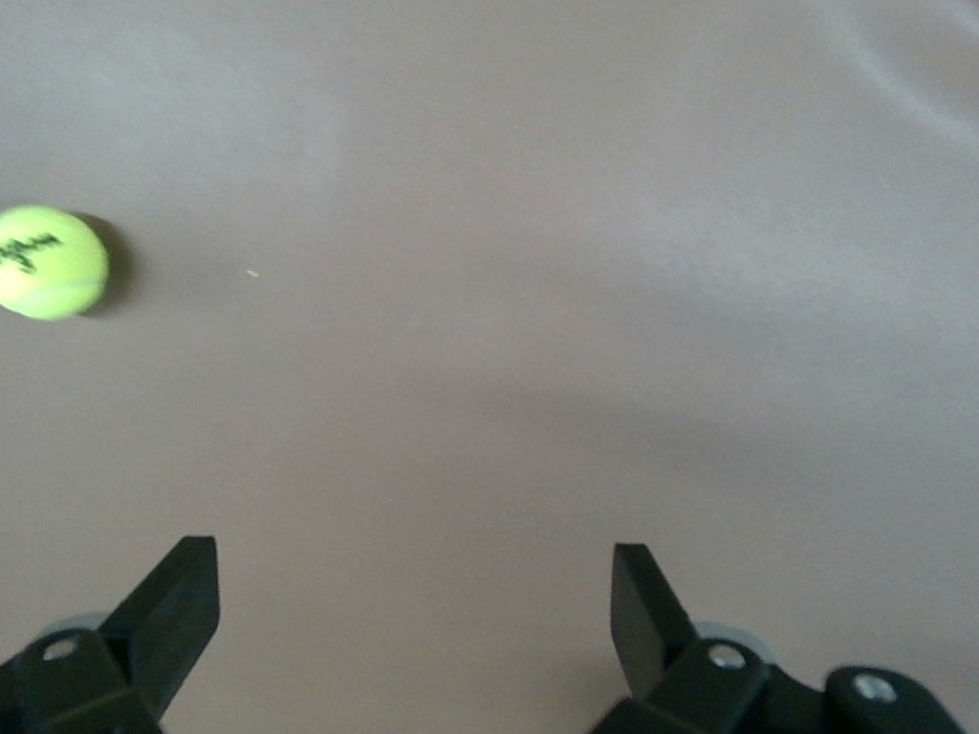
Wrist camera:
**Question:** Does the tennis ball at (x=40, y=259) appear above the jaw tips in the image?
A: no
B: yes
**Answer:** B

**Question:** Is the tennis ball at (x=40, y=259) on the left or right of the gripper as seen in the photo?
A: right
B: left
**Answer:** B

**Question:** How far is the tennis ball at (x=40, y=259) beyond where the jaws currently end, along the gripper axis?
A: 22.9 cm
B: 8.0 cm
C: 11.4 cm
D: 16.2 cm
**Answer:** A

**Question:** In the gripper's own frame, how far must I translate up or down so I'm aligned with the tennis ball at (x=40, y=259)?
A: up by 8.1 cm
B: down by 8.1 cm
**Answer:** A

